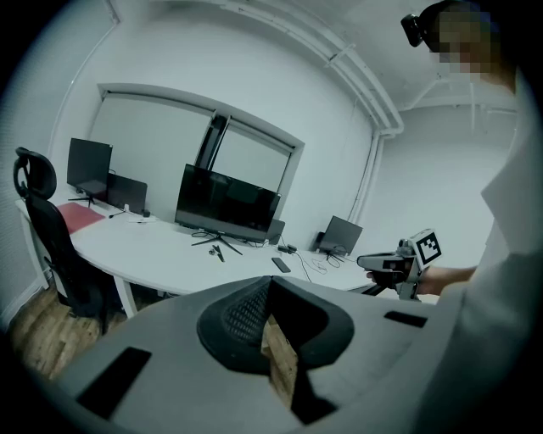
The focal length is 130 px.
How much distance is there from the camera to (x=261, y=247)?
1056 mm

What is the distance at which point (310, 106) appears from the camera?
1.027 metres

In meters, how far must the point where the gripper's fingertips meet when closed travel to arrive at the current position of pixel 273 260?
0.839

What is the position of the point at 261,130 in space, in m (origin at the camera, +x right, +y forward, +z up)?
(-0.080, 1.088, 0.816)

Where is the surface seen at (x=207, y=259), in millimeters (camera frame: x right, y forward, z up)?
(-345, 646, -245)

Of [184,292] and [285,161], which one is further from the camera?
[285,161]

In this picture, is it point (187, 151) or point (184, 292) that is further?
point (187, 151)

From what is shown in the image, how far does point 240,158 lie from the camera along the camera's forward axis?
113.0 cm

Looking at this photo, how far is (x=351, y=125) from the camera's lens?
1291 mm

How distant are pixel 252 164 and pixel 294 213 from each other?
25.09 inches

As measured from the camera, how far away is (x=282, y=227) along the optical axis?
3.761 feet

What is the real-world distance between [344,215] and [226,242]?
1.544m

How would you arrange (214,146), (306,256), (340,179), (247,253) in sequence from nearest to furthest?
(247,253) < (214,146) < (306,256) < (340,179)

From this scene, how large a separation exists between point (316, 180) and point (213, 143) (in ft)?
3.505

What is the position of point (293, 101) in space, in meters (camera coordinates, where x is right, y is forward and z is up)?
(0.224, 0.958, 1.077)

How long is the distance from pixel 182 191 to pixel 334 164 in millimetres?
1480

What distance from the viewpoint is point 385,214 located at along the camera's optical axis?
55.89 inches

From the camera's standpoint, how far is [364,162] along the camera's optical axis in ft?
5.045

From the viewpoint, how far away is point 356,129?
133.9 cm

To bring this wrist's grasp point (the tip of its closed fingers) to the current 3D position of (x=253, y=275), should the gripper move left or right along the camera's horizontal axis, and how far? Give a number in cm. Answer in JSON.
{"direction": "left", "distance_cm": 10.2}

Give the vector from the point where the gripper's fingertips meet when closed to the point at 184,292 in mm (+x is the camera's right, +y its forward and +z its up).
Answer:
(-342, 291, -250)

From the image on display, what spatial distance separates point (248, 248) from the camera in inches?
37.60

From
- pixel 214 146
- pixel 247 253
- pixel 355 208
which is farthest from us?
pixel 355 208

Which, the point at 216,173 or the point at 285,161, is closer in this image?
the point at 216,173

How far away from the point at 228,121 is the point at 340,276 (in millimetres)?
1696

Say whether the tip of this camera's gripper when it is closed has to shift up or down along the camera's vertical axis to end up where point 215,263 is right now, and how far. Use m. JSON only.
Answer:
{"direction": "down", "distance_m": 0.210}

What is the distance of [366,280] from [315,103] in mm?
1890
